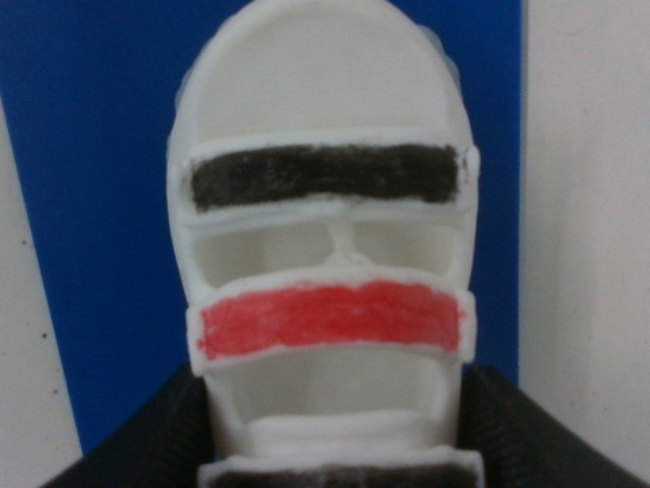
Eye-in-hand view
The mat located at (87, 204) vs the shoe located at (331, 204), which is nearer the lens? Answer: The shoe.
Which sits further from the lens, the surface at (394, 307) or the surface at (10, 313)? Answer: The surface at (10, 313).
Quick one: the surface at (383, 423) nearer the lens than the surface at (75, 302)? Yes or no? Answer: Yes.
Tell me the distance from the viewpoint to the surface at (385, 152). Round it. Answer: 10 cm.
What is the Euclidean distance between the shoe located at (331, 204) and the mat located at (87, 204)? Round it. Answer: 7 cm.
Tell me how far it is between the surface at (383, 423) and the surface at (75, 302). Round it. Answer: 9 cm.
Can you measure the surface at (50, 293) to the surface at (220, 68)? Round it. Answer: 8 cm.
